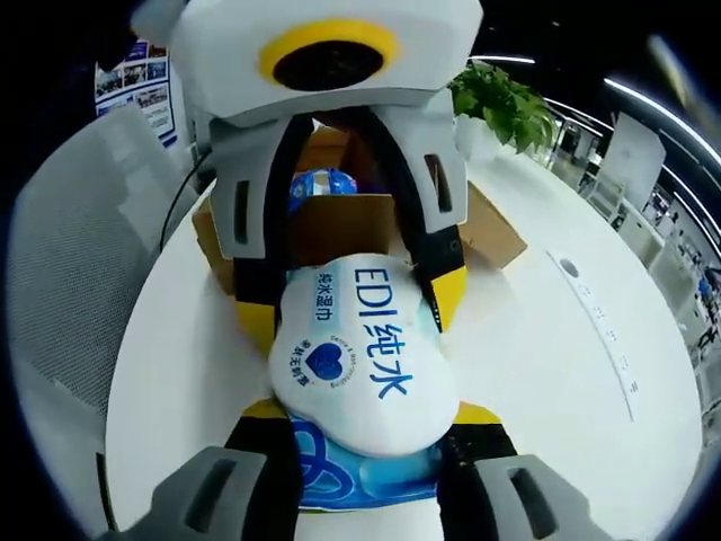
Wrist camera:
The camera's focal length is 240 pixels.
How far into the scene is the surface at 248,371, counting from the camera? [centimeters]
15.5 centimeters
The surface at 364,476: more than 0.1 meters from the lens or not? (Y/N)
N
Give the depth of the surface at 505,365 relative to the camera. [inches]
6.9 inches
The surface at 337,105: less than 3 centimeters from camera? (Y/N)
N
